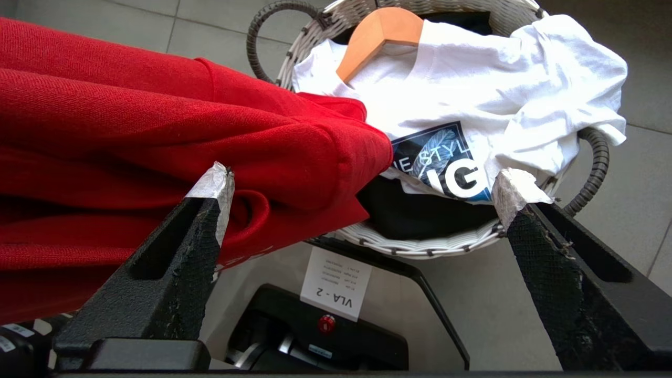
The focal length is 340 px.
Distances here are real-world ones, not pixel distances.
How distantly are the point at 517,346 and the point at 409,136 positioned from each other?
0.573 meters

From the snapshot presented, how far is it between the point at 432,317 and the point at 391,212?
7.51 inches

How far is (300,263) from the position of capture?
57.5 centimetres

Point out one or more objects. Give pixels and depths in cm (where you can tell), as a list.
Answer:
- wooden hanger (378,36)
- white shirt (472,104): 39.4 cm

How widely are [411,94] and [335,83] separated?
0.332 feet

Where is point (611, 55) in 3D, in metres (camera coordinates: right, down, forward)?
(0.281, -0.139, 0.349)

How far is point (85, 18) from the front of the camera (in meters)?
1.007

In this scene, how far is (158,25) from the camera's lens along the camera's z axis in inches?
37.00

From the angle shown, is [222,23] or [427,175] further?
[222,23]

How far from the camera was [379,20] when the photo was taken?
43.8 centimetres

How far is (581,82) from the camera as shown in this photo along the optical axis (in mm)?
356

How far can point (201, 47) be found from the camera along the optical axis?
0.905m

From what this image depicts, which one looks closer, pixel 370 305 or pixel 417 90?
pixel 417 90

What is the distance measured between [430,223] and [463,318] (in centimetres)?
40.2

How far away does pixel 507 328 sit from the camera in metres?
0.717

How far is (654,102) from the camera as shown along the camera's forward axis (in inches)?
25.54

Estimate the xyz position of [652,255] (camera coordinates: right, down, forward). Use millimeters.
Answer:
(606, 128, 654)

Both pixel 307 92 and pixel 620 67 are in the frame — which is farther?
pixel 307 92
